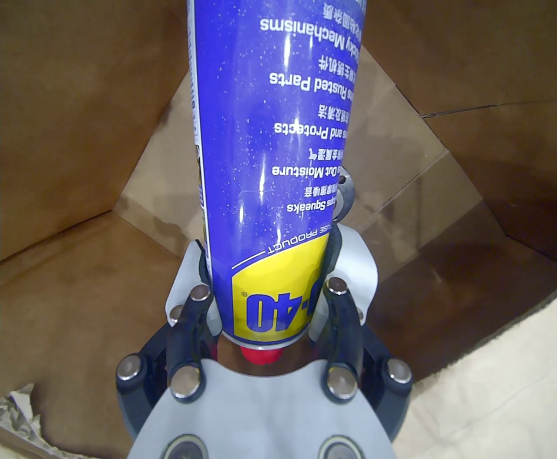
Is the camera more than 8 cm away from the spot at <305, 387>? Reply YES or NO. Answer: NO
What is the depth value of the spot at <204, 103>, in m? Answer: Estimated at 0.065 m.
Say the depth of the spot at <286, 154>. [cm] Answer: Estimated at 6.6 cm.
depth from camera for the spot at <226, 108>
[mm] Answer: 62 mm or so.
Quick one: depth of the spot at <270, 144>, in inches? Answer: The depth is 2.5 in.
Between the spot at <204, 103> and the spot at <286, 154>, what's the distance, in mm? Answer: approx 31 mm
